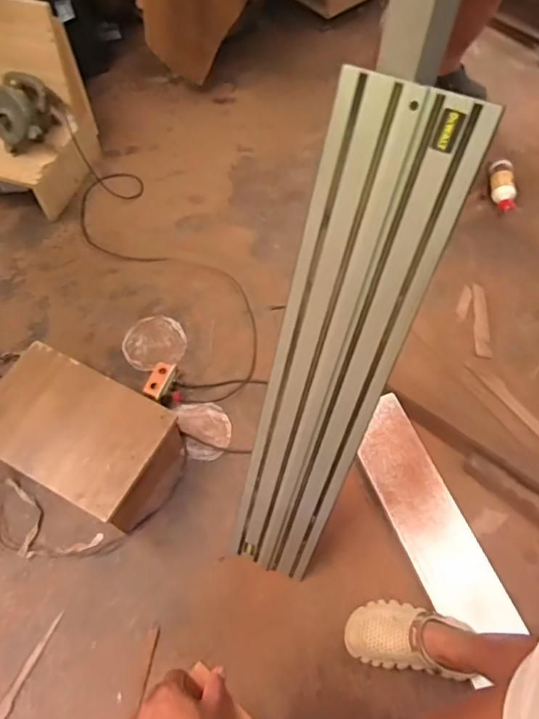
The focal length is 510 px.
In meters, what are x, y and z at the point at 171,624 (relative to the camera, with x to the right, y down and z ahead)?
(-0.217, 0.587, 1.130)

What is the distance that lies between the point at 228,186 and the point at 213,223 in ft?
0.614

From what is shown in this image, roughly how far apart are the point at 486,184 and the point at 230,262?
35.62 inches

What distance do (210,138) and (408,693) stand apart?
1.771m

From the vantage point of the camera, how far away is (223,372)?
141.6cm

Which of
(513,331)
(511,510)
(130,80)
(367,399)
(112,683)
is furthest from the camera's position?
(130,80)

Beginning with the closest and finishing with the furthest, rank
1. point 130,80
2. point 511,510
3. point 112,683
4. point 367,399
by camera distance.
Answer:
1. point 367,399
2. point 112,683
3. point 511,510
4. point 130,80

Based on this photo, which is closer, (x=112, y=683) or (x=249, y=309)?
(x=112, y=683)

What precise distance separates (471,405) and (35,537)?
1.133 meters

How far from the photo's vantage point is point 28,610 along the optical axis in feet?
3.670

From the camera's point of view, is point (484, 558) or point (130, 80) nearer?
point (484, 558)

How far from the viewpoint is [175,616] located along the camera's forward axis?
113.7 cm

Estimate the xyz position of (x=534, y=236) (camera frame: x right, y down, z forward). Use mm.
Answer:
(859, -399, 1654)

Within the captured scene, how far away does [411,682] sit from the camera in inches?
40.90

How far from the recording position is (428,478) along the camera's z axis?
1.234 metres

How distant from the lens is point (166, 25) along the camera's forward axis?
171.9 centimetres

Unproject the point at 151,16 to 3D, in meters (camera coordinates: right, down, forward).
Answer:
(-0.397, -1.157, 1.728)

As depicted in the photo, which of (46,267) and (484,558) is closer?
(484,558)

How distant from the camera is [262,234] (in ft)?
5.404

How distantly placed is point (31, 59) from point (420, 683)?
75.09 inches

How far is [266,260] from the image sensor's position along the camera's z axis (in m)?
1.590

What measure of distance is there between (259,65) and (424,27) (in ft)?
6.497

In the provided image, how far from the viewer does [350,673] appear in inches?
42.25
